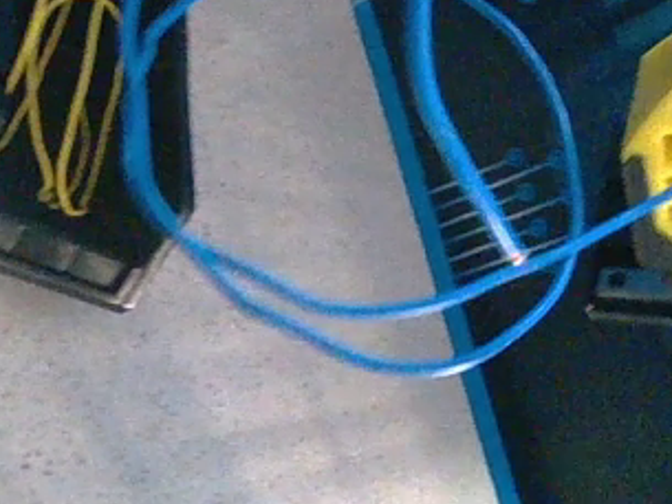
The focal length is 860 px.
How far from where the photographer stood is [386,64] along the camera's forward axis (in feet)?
3.02

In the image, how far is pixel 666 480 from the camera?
0.75m

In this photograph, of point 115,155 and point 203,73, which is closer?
point 115,155

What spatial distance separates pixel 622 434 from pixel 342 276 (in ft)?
1.01

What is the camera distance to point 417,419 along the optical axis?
70.0 centimetres

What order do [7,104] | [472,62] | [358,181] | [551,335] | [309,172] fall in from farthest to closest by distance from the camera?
[472,62] → [551,335] → [358,181] → [309,172] → [7,104]

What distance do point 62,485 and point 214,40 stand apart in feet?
1.21

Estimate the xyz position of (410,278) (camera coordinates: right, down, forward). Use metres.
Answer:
(0.067, 0.024, 0.777)

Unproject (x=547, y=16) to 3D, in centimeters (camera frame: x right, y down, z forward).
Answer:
(20.2, -22.6, 83.8)

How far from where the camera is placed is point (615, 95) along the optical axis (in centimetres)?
79.9

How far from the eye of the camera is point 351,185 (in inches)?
29.36

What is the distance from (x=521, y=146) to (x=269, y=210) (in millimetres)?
322

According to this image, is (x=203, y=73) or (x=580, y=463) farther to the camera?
(x=580, y=463)

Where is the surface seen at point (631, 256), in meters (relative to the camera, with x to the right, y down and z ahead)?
(0.097, 0.002, 0.286)

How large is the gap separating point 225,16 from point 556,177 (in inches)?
13.83

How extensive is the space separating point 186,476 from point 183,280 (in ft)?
0.40

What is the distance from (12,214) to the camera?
371 mm

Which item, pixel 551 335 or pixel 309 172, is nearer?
pixel 309 172

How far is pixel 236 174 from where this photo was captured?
0.61m

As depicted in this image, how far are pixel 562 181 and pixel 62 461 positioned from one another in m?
0.57

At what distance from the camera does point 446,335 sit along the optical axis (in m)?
0.80

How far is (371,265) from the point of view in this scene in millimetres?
727

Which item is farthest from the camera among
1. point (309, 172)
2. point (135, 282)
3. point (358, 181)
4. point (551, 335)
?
point (551, 335)
